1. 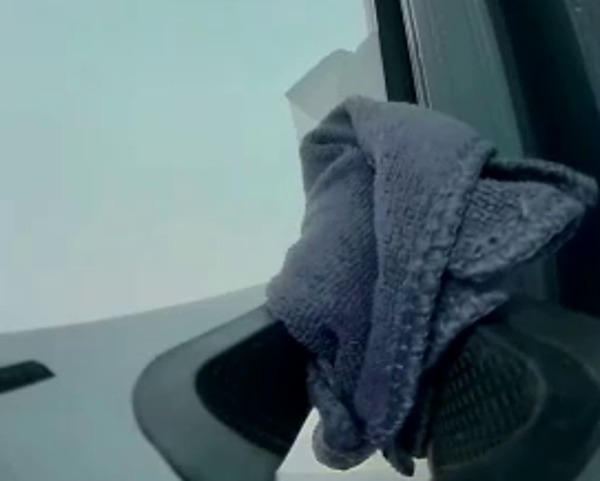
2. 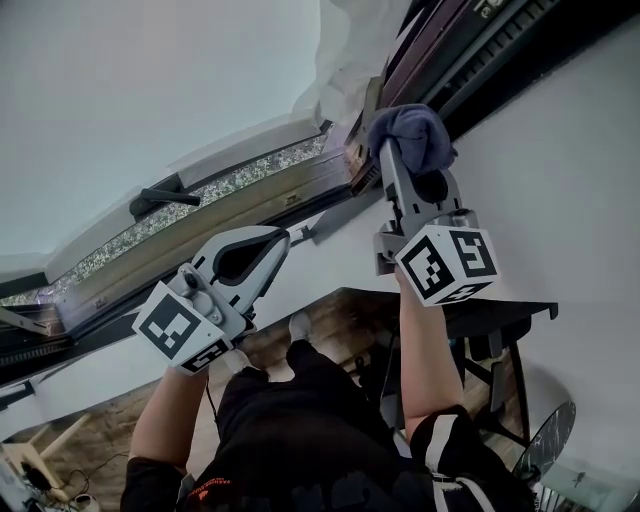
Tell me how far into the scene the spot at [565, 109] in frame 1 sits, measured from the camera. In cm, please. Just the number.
7.6
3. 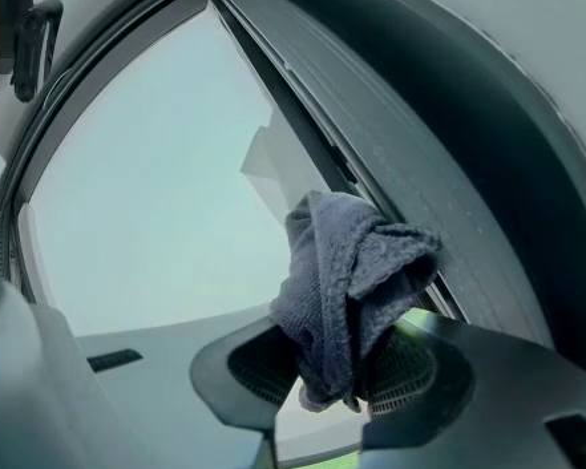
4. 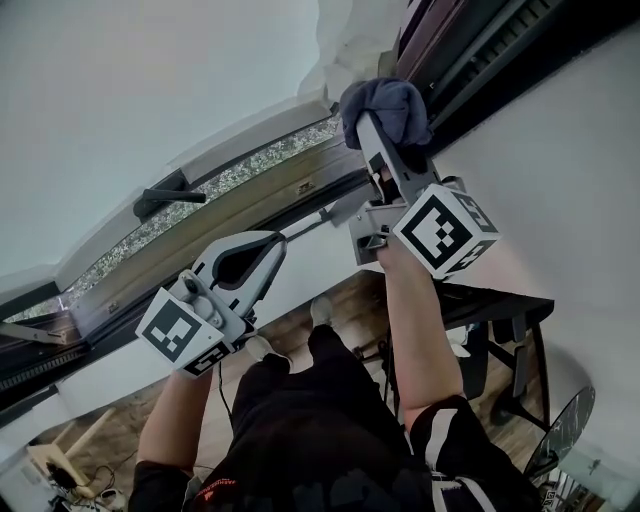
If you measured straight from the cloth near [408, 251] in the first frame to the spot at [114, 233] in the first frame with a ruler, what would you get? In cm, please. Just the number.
33.5
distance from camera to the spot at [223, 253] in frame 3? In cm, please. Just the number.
26.7
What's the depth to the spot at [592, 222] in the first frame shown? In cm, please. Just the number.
8.6
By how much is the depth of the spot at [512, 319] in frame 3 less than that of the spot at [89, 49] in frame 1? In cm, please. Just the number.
24.6
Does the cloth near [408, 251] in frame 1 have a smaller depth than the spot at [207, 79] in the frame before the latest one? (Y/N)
Y
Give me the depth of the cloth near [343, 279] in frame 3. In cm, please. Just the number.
7.3
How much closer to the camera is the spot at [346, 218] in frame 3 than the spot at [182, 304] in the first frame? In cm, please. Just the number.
25.4
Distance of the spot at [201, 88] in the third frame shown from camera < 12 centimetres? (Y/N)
N
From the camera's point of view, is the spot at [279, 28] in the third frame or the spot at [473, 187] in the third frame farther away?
spot at [279, 28] in the third frame
